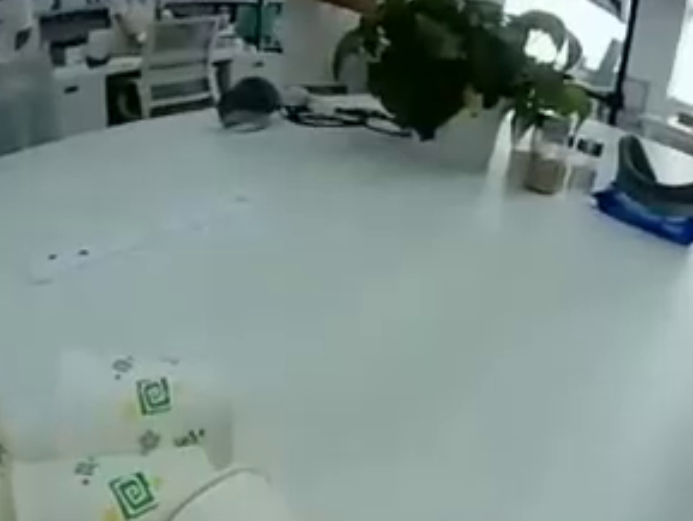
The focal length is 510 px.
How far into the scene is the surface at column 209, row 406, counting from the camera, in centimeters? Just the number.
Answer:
22.2
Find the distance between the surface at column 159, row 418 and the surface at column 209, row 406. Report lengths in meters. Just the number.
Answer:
0.025
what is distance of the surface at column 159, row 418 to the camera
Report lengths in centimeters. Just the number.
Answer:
20.8
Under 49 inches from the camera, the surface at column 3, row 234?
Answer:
yes
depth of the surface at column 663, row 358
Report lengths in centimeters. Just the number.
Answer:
36.3
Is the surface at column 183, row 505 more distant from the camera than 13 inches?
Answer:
no
